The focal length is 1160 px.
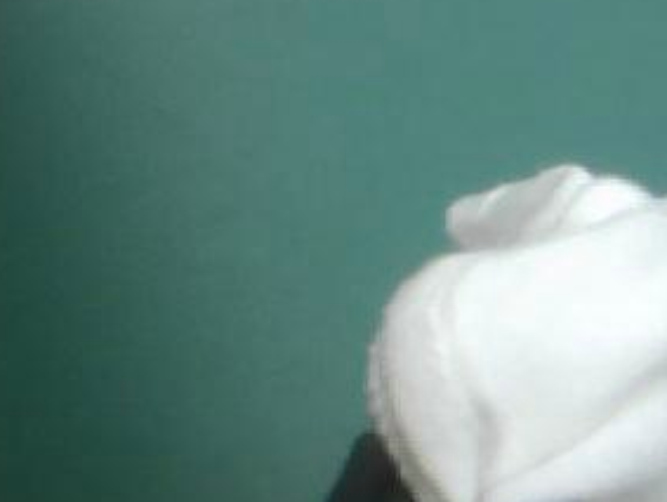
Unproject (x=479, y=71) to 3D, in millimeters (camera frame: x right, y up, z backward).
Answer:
(67, 83, -533)

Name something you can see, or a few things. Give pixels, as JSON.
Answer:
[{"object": "cloth", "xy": [625, 340]}]

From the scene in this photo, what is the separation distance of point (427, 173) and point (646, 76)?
0.387ft

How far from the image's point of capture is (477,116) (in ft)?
1.71

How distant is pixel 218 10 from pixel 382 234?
141 millimetres

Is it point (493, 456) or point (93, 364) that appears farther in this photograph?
point (93, 364)

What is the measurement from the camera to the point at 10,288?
1.589 ft

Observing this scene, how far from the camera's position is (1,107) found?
1.721 ft

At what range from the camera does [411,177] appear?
0.51 m

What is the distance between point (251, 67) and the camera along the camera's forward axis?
0.54 m

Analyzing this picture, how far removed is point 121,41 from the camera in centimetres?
54.1

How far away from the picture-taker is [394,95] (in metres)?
0.53

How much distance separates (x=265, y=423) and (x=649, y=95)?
231 mm

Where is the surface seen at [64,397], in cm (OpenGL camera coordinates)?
(-10.2, -5.6, -46.3)

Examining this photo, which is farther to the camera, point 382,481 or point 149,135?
point 149,135

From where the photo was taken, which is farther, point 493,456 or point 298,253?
point 298,253

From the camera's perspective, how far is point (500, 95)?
1.729 ft

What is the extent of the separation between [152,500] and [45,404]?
2.24 inches
